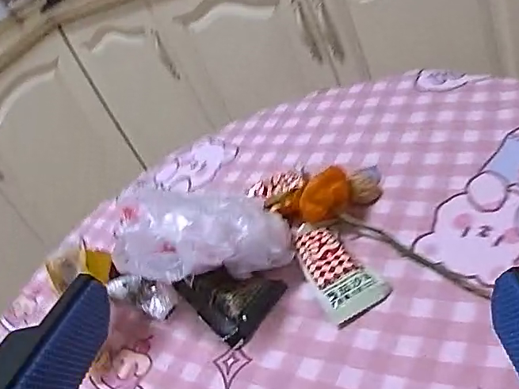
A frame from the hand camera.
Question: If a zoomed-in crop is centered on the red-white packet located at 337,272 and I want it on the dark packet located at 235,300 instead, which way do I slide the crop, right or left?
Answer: left

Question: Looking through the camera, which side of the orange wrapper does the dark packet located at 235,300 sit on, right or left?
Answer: left

